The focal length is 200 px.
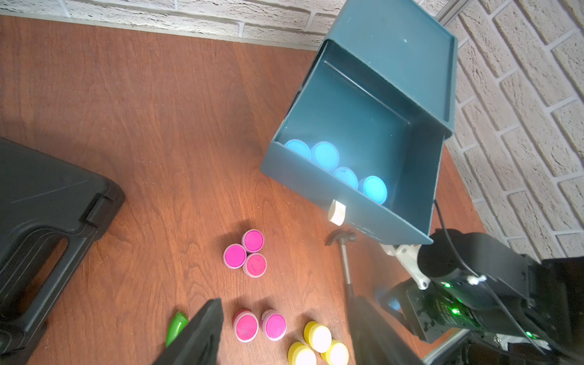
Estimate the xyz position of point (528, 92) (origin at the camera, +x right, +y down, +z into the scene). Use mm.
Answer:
(568, -211, 482)

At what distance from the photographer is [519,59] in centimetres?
48.7

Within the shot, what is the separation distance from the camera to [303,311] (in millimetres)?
342

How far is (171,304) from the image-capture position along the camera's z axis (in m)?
0.287

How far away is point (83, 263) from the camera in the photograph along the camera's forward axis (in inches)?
10.57

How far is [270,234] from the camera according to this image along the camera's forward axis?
362 millimetres

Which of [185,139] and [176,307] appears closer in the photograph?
[176,307]

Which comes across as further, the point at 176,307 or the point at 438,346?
the point at 438,346

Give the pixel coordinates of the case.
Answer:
(41, 205)

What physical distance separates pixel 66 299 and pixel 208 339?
0.313 meters

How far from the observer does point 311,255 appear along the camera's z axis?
0.375m

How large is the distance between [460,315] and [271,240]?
27.3 cm

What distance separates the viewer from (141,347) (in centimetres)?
26.4

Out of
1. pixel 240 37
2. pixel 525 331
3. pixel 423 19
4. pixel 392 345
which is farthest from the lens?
pixel 240 37

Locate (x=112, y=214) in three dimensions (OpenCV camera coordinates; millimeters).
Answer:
(-237, 34, 277)

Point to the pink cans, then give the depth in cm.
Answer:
(234, 256), 30.3 cm

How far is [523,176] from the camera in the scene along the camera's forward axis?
20.18 inches

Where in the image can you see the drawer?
(316, 189)

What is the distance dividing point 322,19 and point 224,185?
1.537 ft

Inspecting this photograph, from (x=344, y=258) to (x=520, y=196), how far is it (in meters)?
0.521
